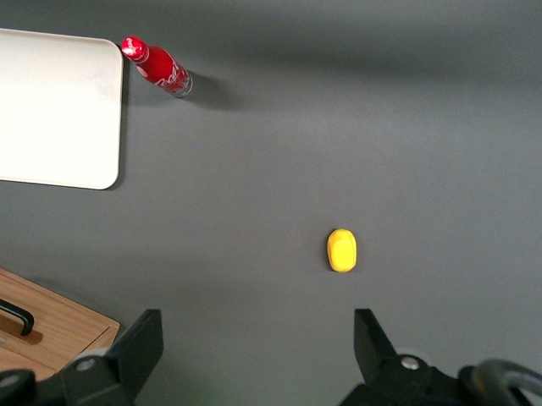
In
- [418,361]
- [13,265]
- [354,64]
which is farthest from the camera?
[13,265]

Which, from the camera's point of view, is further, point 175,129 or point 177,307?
point 177,307

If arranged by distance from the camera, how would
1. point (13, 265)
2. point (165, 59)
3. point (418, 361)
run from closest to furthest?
point (418, 361) → point (165, 59) → point (13, 265)

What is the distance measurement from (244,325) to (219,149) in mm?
343

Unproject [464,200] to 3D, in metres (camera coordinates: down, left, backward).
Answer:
(-0.006, -0.358, -0.612)

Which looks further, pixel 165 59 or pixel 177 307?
pixel 177 307

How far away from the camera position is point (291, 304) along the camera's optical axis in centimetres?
63.4

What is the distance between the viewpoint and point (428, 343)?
64.4 centimetres

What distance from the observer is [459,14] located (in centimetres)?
57.5

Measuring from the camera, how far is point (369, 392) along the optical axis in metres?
0.077

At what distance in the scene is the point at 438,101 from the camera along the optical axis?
591 mm

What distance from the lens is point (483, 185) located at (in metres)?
0.609

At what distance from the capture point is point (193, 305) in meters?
0.633

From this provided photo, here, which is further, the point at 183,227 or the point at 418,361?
the point at 183,227

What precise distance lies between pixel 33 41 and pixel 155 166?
30.5 centimetres

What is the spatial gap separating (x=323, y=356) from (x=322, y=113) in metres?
0.472

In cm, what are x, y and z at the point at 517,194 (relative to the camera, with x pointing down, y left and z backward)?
(-1.8, -45.9, -61.1)

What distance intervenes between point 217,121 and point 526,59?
1.869 ft

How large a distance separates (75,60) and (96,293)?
435mm

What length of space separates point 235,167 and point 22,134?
397mm

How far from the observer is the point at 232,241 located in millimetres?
619

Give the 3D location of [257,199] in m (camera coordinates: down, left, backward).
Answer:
(-0.008, 0.032, -0.610)

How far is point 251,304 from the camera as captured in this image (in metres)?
0.633
